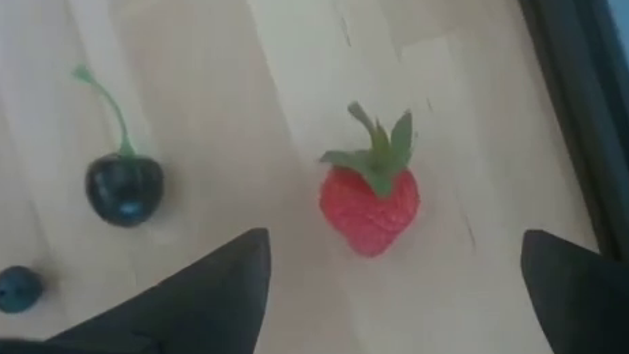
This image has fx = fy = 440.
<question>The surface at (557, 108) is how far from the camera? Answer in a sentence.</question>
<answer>The camera's distance to the surface at (557, 108) comes out to 16.3 cm.</answer>
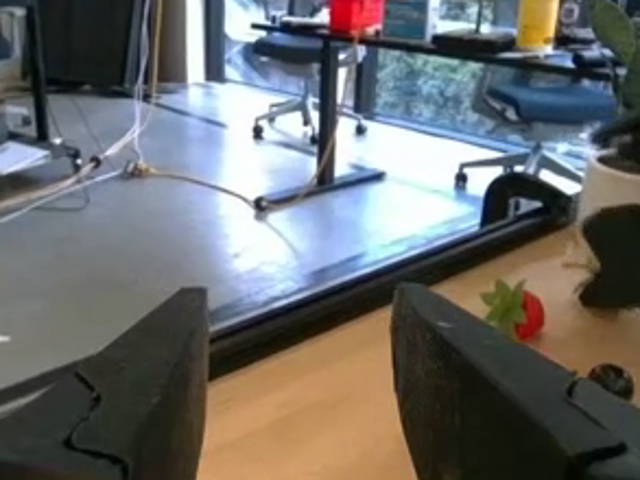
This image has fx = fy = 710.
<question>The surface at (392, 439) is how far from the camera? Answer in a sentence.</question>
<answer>The camera's distance to the surface at (392, 439) comes out to 38.6 cm.</answer>
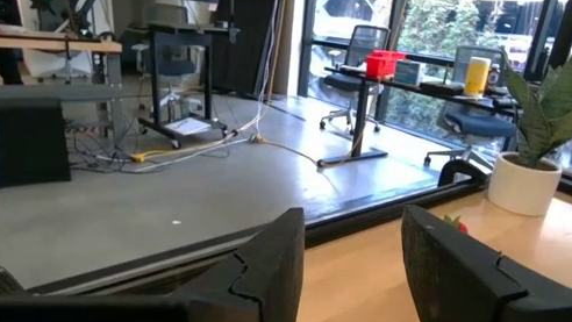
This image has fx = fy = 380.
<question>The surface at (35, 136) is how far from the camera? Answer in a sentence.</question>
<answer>The camera's distance to the surface at (35, 136) comes out to 231.8 cm.</answer>
